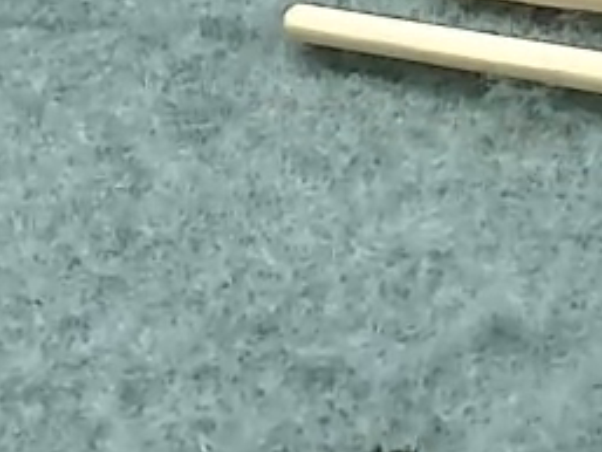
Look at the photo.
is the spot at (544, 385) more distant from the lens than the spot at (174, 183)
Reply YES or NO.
NO
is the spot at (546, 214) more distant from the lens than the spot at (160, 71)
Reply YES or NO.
NO
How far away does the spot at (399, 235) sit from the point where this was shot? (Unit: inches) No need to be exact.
The depth of the spot at (399, 235) is 6 inches.
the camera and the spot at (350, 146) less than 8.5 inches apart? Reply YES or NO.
YES
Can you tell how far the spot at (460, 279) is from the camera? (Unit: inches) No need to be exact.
Along the camera's viewing axis, the spot at (460, 279) is 6 inches out.
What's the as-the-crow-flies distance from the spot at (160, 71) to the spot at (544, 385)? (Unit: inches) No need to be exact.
The segment joining the spot at (160, 71) and the spot at (544, 385) has a length of 3 inches.
